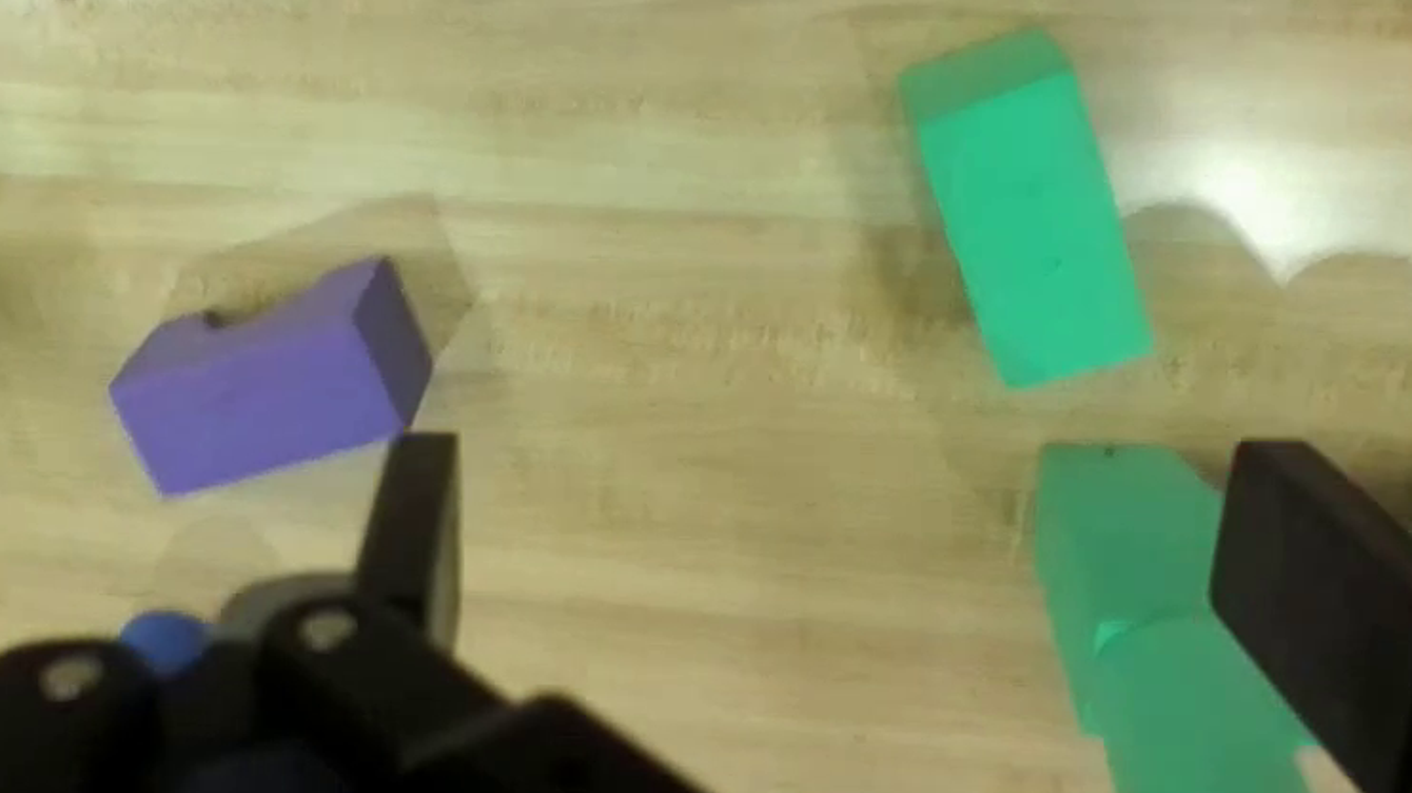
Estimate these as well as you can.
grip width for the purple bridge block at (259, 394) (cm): 4.0
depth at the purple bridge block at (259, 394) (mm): 365
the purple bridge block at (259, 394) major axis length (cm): 8.3
